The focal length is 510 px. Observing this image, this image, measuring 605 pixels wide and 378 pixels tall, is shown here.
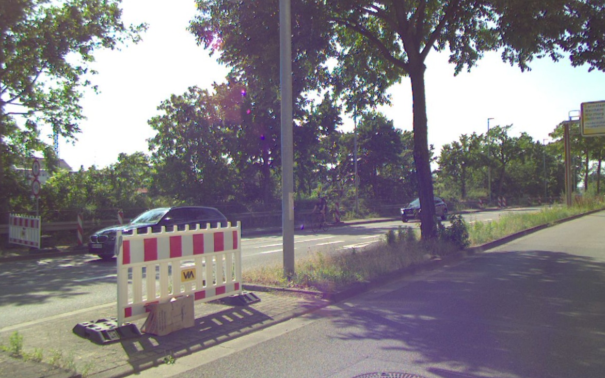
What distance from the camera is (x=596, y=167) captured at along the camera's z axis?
178 feet

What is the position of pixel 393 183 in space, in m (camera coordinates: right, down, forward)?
(8.88, -0.51, 50.54)

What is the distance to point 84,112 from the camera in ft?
76.0

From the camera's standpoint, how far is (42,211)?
19.2m

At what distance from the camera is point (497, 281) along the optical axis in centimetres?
865

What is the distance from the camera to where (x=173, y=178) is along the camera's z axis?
2931 centimetres

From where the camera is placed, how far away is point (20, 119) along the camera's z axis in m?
21.2

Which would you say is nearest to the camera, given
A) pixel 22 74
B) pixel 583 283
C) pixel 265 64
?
pixel 583 283

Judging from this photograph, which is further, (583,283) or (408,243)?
(408,243)

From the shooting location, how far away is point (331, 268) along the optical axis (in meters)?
8.81

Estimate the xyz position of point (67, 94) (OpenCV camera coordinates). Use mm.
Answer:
(-10174, -3931, 21569)

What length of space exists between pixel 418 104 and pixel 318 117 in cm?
1580

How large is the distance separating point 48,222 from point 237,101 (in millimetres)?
13621

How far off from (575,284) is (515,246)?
5.61 m

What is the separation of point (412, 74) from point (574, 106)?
86.7 ft

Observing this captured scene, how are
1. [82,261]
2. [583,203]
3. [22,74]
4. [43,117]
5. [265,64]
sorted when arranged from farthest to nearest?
[583,203], [43,117], [22,74], [82,261], [265,64]

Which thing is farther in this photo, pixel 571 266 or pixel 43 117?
pixel 43 117

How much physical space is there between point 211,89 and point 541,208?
66.6 feet

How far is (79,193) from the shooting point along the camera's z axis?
20.8 metres

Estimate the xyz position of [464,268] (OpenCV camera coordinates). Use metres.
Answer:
(3.15, 1.48, 10.08)

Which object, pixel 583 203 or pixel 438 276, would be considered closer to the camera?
pixel 438 276

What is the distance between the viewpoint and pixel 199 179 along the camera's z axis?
28.4 meters

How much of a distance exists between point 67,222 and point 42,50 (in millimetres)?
6268
